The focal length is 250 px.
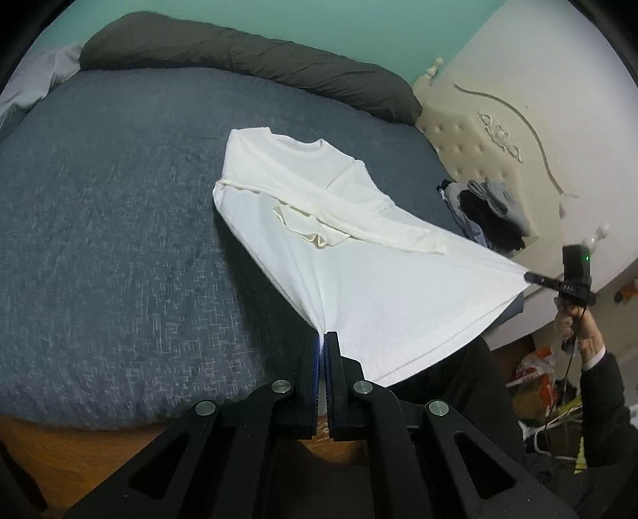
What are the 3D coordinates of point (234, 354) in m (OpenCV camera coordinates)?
(-0.109, 0.105, 0.284)

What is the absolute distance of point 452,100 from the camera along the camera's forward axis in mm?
1052

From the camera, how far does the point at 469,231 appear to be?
2.505 feet

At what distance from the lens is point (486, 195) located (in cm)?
69.5

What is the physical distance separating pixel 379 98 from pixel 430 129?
41.5cm

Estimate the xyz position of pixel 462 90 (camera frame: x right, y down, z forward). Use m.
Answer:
(0.849, -1.075, 0.975)

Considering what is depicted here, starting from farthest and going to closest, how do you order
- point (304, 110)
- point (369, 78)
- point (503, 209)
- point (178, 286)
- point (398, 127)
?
point (398, 127), point (369, 78), point (304, 110), point (503, 209), point (178, 286)

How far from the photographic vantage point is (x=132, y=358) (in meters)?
0.214

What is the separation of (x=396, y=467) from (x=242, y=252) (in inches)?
14.16

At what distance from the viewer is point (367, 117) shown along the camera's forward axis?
1.039 m

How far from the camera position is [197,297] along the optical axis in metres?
0.298

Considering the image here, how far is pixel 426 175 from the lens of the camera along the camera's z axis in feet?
3.126

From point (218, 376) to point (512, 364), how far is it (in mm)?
1995

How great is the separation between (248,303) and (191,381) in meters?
0.134

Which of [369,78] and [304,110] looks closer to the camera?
[304,110]

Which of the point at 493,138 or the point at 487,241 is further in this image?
the point at 493,138

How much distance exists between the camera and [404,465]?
4.2 cm

